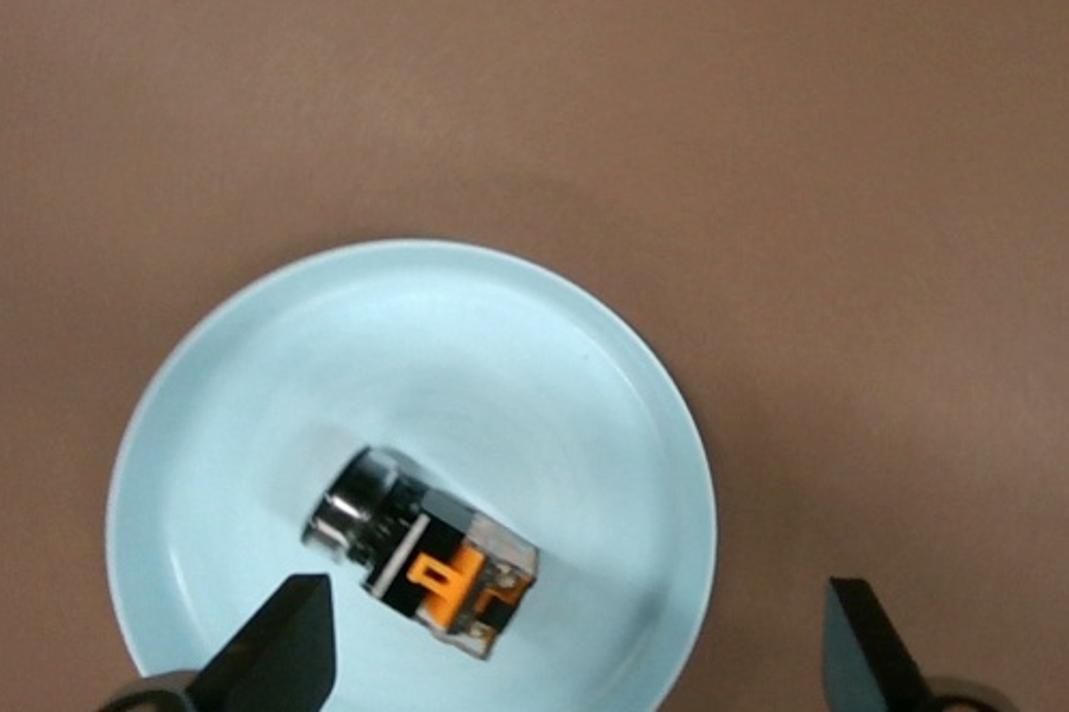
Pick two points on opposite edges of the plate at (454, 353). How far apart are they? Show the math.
Real size: about 18.6 cm
Opposite edges: (108, 528), (715, 528)
Apparent size = 715 - 108 = 607 px
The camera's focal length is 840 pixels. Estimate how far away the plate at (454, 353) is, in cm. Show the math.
Depth = focal length * real size / apparent size = 840 * 18.6 / 607 = 25.7 cm
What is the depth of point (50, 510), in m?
0.266
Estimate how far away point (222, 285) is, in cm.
26.8
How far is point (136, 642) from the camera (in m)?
0.252
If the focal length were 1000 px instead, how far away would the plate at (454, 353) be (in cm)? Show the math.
Depth = focal length * real size / apparent size = 1000 * 18.6 / 607 = 30.6 cm
